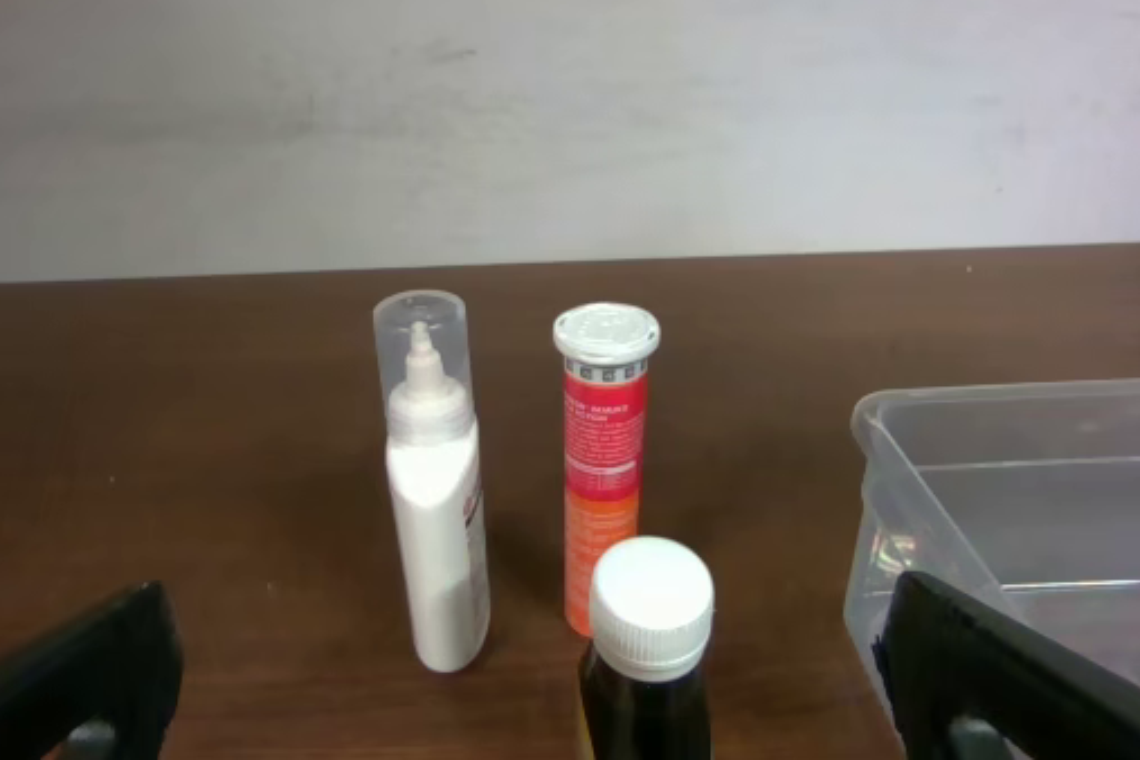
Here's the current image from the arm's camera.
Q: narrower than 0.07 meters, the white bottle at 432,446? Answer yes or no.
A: Yes.
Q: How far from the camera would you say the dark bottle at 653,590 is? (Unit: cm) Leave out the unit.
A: 17.5
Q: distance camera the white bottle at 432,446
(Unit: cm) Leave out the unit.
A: 24.4
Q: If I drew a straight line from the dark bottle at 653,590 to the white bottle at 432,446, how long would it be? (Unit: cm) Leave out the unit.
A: 9.6
